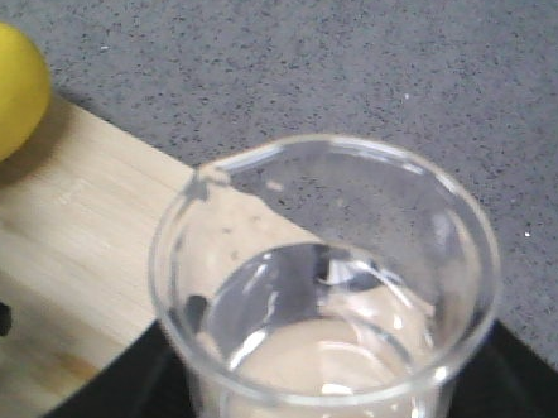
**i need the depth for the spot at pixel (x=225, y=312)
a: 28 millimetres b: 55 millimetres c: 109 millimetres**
c

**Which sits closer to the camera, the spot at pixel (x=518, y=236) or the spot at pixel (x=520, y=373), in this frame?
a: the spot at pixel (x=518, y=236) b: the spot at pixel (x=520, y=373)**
b

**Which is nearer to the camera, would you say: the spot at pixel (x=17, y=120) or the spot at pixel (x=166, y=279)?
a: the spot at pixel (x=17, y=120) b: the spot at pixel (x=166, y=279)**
b

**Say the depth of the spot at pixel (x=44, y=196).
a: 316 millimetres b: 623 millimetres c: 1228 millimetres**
a

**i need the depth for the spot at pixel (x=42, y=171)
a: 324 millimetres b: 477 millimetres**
a

